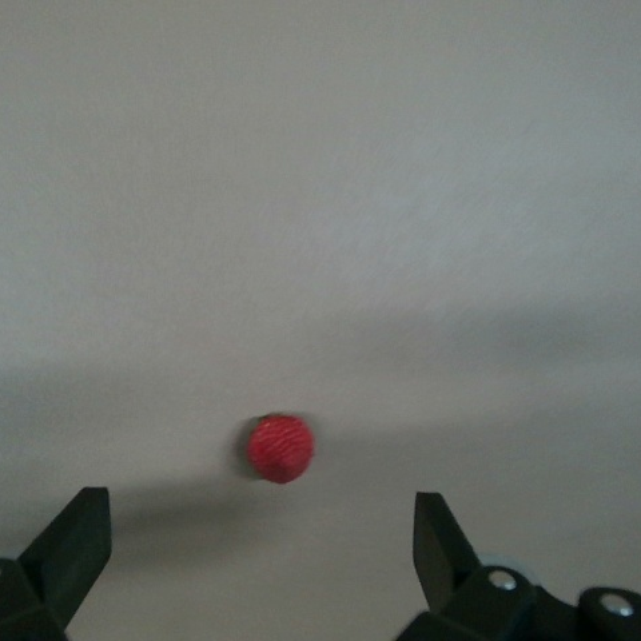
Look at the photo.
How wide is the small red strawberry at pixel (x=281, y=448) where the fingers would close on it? About 30 millimetres
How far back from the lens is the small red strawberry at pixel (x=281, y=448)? About 236 millimetres
